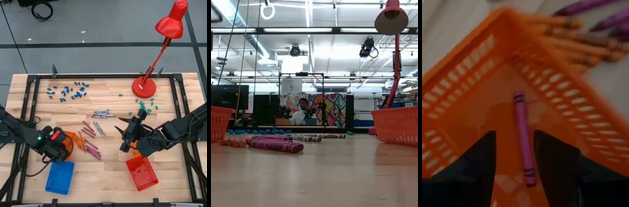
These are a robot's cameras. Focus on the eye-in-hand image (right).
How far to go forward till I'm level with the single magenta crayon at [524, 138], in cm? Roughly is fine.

4 centimetres along the approach axis.

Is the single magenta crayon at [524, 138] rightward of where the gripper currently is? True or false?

true

